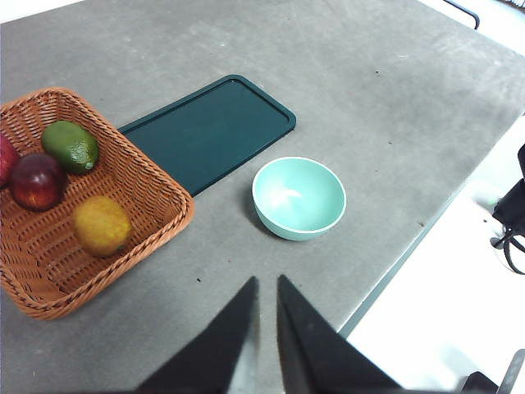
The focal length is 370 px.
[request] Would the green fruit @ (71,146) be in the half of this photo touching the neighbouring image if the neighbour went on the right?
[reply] No
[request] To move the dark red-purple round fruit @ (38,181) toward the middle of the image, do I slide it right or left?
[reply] Right
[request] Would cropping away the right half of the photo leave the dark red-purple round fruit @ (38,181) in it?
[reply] Yes
